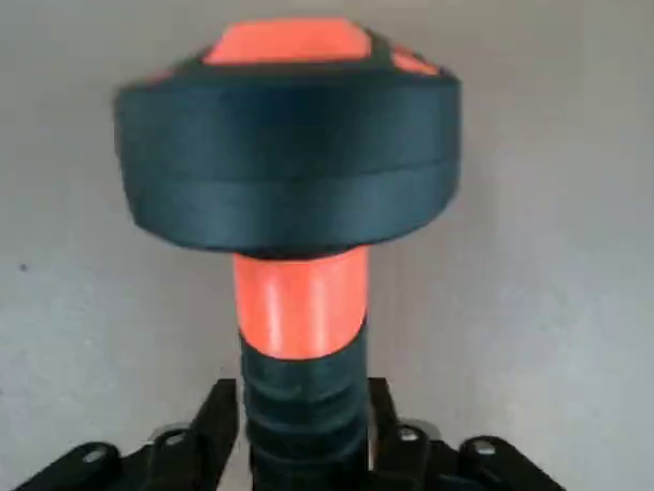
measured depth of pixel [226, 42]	9.3 cm
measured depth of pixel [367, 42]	11.3 cm
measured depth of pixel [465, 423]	16.5 cm
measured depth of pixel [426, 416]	16.6 cm
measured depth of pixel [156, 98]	6.8 cm
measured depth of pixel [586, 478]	16.7 cm
